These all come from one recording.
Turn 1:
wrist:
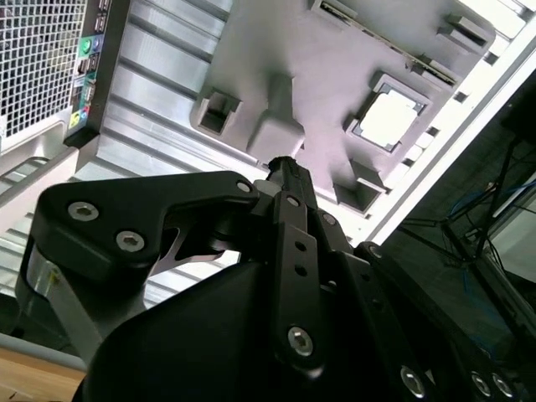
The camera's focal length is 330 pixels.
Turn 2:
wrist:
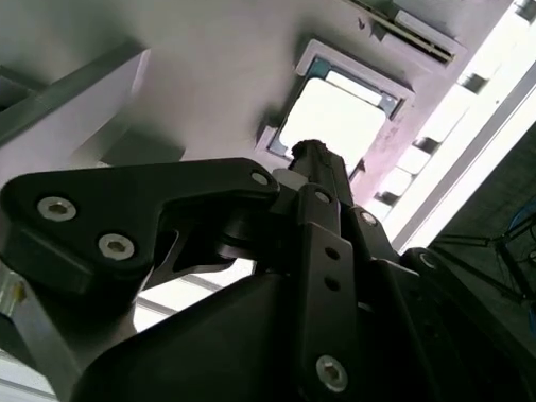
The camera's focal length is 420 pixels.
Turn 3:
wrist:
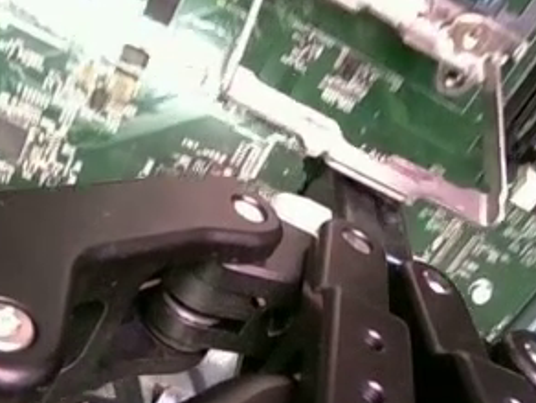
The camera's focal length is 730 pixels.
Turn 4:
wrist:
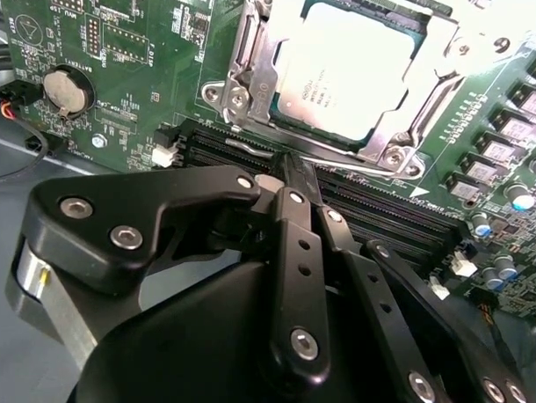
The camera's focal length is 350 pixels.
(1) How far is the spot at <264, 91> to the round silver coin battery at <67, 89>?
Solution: Somewhere around 93 millimeters.
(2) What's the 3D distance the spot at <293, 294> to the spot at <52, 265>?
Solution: Roughly 50 millimeters.
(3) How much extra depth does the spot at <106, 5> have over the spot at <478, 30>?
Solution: Around 21 millimeters deeper.
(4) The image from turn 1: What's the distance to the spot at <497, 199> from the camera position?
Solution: Depth: 1108 millimeters.
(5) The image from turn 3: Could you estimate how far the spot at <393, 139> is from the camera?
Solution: The depth is 204 millimeters.
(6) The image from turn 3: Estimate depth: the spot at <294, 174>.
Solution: Around 211 millimeters.
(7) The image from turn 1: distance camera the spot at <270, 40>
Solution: That's 298 millimeters.
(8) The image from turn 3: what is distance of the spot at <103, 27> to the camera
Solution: Somewhere near 193 millimeters.
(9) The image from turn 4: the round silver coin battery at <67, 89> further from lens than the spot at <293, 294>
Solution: yes
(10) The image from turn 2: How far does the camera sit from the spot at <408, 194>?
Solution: Depth: 248 millimeters.
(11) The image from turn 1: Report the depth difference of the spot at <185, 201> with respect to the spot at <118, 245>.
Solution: Roughly 24 millimeters.
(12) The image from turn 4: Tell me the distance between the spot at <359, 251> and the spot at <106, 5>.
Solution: Straight line: 137 millimeters.
